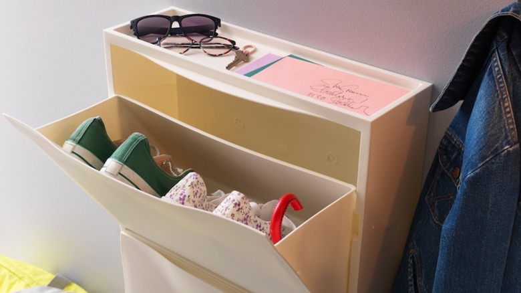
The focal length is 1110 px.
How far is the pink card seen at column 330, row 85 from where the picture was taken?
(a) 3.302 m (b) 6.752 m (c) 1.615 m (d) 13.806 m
(c)
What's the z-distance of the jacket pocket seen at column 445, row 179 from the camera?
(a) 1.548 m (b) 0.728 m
(a)
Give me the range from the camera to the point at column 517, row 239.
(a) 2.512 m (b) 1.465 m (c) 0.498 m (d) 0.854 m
(b)
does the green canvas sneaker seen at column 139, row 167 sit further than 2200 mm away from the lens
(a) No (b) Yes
(a)
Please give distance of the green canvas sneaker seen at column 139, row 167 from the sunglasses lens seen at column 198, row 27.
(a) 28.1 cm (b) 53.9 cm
(a)
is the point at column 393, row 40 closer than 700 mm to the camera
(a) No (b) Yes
(a)
